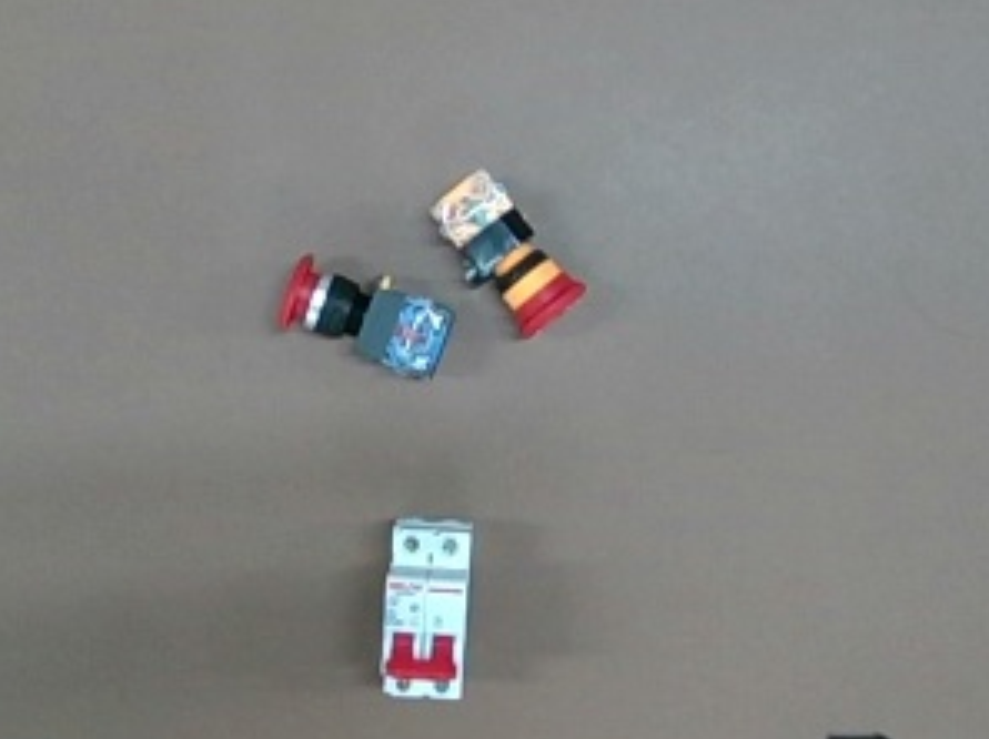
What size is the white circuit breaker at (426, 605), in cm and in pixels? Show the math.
Actual size ≈ 7.7 cm
Endpoints: (420, 695), (432, 519)
Size in pixels = sqrt((432 - 420)^2 + (695 - 519)^2) = 176 px
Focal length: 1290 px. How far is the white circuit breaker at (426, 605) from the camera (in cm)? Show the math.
Depth = focal length * actual size / size in pixels = 1290 * 7.7 / 176 = 56.4 cm
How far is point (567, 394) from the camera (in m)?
0.626
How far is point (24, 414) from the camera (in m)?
0.622
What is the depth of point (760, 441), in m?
0.628
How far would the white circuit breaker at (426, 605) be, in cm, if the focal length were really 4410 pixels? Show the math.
Depth = focal length * actual size / size in pixels = 4410 * 7.7 / 176 = 192.9 cm
